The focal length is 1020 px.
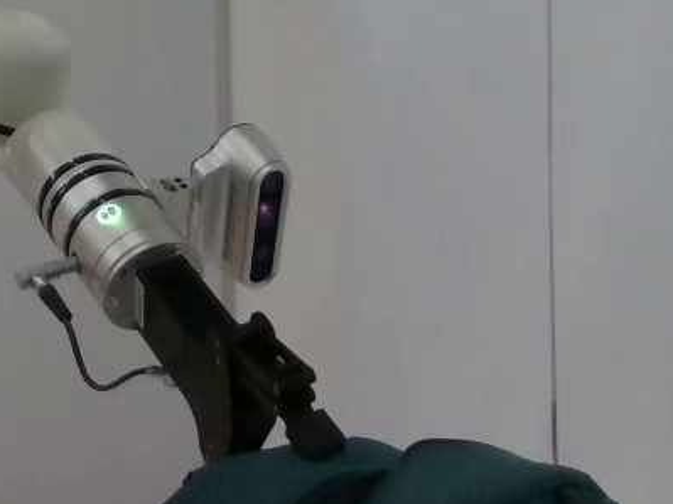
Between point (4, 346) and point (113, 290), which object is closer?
point (113, 290)

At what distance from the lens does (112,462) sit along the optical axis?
1423mm

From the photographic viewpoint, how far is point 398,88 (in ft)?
3.120

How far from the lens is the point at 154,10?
1.413 meters

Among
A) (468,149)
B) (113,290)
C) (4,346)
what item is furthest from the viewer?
(4,346)

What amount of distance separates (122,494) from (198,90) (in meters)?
0.582

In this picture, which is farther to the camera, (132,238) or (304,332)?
(304,332)

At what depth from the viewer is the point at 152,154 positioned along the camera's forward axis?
141.9 cm

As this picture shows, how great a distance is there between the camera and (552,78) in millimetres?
753

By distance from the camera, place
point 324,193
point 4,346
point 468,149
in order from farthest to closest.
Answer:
point 4,346, point 324,193, point 468,149

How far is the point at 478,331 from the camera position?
0.846 metres

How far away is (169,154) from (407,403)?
2.047 ft

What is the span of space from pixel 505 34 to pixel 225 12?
71.4cm

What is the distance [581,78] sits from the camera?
726 mm

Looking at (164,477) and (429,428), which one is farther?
(164,477)

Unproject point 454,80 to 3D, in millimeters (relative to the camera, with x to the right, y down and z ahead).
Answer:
(98, -144, 866)

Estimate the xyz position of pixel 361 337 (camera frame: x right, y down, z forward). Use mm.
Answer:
(26, 88, 1037)

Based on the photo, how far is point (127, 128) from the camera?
140.8cm

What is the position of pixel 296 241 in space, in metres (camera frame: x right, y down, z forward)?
(-0.047, -0.012, 1.188)

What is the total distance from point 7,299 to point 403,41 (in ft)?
2.343

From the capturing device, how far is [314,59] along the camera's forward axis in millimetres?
1123

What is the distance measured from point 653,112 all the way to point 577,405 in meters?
0.214

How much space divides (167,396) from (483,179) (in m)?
0.754
